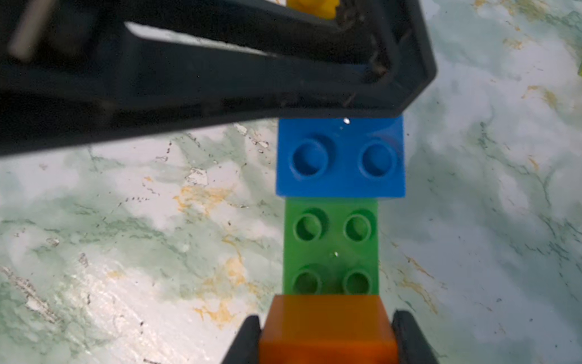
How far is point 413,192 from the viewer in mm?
223

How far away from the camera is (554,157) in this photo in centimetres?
22.4

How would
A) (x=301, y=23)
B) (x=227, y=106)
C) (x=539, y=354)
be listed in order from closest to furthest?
1. (x=227, y=106)
2. (x=301, y=23)
3. (x=539, y=354)

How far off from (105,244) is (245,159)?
88 mm

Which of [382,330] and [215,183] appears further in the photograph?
[215,183]

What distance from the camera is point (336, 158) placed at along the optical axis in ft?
0.307

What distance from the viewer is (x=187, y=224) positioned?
0.223m

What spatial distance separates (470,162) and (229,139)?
0.477 feet

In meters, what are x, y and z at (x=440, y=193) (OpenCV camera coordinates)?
(0.089, 0.005, 0.223)

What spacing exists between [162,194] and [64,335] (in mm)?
82

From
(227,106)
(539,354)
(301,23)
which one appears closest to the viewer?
(227,106)

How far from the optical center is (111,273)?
0.221 metres

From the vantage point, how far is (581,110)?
0.744 feet

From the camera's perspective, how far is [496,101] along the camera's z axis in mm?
228

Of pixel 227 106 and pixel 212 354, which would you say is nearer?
pixel 227 106

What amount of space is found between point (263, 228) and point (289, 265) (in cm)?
11.5

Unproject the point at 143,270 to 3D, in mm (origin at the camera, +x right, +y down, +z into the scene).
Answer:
(-80, 43, 221)

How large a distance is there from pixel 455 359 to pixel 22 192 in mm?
255

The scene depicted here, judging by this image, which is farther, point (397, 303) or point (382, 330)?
point (397, 303)

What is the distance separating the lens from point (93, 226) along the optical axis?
22.3 centimetres

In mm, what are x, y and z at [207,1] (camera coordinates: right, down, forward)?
(-18, -37, 80)

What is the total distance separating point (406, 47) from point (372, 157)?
0.027 metres

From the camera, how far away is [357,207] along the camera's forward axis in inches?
4.14
